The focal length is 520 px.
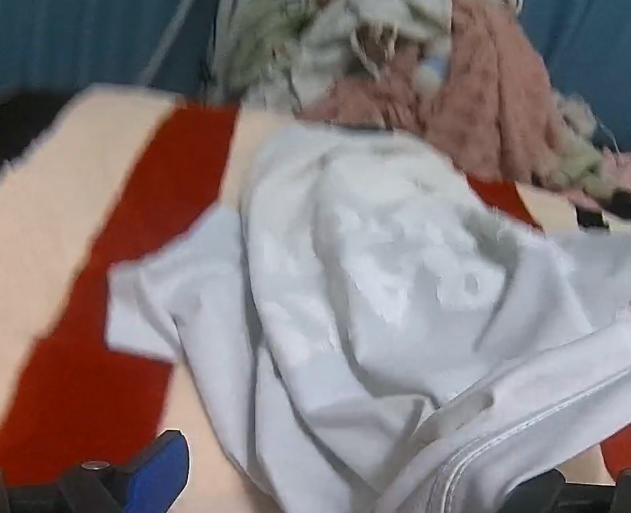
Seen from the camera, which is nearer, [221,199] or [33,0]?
[221,199]

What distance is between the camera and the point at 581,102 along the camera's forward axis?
157.6 cm

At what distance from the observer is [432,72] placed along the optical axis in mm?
1161

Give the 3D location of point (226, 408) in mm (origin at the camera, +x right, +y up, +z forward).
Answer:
(-45, -76, 251)

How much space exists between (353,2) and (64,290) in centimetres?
108.7

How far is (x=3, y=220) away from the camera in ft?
1.117

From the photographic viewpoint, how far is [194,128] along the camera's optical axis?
55.6cm

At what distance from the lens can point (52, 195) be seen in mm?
386

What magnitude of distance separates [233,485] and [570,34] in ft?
6.201

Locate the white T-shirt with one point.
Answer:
[374,306]

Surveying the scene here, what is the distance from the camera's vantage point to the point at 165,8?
138.3 centimetres

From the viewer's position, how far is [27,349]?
9.91 inches

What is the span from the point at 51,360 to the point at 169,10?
1422 millimetres

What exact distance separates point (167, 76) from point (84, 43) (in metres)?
0.310

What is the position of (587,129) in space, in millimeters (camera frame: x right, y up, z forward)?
(912, 451, 1546)

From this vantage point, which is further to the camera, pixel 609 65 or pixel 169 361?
pixel 609 65

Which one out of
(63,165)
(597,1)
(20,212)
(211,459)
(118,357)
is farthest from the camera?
(597,1)

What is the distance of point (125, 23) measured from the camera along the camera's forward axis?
1.380m
